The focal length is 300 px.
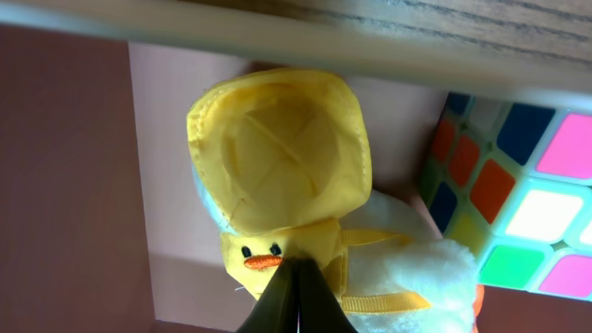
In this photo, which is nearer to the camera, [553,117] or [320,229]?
[553,117]

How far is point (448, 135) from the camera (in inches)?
4.60

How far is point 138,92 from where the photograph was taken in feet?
0.418

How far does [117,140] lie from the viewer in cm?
12.7

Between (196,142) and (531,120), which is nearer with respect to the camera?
(531,120)

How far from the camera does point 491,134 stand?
0.310 ft

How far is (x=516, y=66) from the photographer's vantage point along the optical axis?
0.115m

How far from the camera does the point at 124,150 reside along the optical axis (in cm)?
13.2

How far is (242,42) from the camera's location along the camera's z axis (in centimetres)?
11.2

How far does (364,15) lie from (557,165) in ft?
0.248

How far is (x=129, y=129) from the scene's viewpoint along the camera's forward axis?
132 millimetres

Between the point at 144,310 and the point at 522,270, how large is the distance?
0.618 feet

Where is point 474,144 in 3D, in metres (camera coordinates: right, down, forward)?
(0.060, -0.008, 0.102)

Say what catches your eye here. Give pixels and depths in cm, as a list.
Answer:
- yellow hood [279, 158]: 10.2 cm
- colour cube [520, 204]: 8.5 cm

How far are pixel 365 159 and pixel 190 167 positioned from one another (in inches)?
3.29

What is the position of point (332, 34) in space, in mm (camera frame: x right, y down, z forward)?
(14, -49, 112)

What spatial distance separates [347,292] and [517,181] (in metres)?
0.060
